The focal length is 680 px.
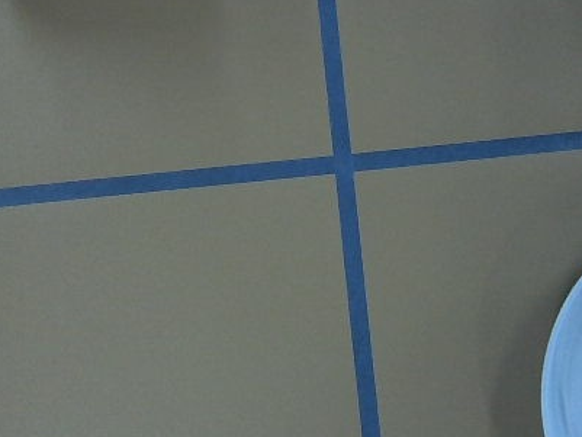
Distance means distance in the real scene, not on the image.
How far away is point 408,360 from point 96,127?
0.694ft

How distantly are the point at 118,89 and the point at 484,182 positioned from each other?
206 millimetres

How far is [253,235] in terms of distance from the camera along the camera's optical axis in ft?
1.206

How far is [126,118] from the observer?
37.0 centimetres

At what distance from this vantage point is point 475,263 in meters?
0.365

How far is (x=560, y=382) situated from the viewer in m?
0.357

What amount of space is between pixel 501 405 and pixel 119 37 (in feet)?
0.948

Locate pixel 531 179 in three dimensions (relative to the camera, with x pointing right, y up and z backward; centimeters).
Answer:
(13.2, 2.1, -36.5)

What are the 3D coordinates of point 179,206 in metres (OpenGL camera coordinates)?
(-0.060, 0.006, -0.369)

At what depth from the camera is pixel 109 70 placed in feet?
1.215

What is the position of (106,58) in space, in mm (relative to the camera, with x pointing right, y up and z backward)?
(-100, 87, -370)

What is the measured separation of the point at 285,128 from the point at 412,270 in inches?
4.10

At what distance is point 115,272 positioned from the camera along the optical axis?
1.212 feet

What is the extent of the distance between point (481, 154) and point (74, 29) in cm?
23.3

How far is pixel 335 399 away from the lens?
1.201 ft

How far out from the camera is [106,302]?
369mm

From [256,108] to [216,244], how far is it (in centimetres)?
7.7

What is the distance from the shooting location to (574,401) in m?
0.360
